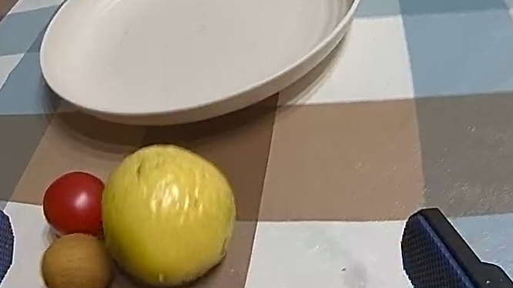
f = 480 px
If the camera were level and pointing due north, would the red tomato at (75,198) be toward the east or west?
west
If the arm reached for the image centre instead of the red tomato at (75,198), which way would it be off from the red tomato at (75,198), right or left?
right
